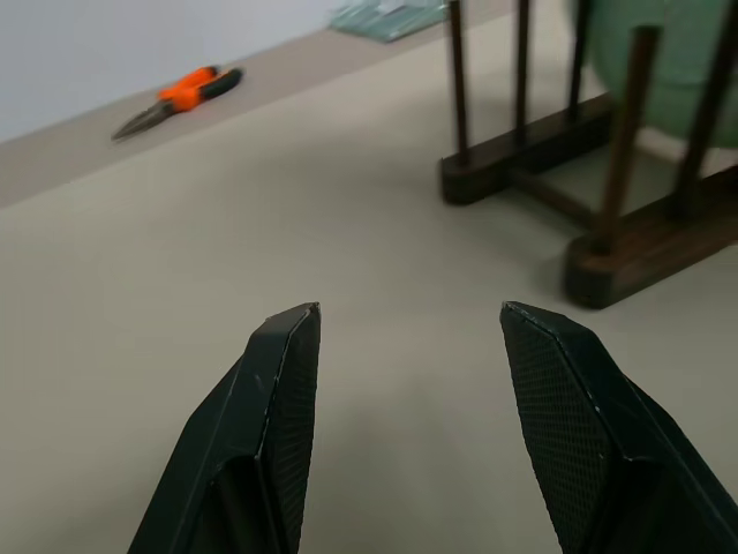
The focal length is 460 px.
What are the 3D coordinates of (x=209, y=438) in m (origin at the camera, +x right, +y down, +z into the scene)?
(-0.022, 0.022, 0.062)

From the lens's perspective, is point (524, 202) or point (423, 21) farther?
point (423, 21)

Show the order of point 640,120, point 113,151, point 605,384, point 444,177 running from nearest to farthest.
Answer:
point 605,384
point 640,120
point 444,177
point 113,151

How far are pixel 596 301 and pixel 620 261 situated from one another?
1.7 centimetres

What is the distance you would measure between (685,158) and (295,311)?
0.512 ft

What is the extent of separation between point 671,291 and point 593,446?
14.6 centimetres

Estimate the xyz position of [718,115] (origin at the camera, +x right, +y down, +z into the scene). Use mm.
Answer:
(118, -55, 152)

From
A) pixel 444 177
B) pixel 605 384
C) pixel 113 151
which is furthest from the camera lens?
pixel 113 151

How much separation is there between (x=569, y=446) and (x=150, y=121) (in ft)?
1.498

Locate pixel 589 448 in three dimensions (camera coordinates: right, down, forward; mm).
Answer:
(32, 25, 65)

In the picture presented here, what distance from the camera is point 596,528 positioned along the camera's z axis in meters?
0.064

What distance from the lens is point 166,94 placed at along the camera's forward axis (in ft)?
1.411

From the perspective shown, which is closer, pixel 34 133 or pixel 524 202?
pixel 524 202

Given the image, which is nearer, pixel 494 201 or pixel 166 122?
pixel 494 201

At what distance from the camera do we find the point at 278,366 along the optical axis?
7.1 cm

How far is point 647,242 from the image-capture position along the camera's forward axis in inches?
6.72

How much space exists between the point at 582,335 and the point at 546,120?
8.46 inches

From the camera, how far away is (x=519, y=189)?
0.233 meters

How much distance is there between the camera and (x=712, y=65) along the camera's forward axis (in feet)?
0.478

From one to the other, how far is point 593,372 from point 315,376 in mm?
52

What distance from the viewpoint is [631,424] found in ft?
0.204

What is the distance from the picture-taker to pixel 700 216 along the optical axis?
6.96 inches

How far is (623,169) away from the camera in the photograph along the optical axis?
0.150 m
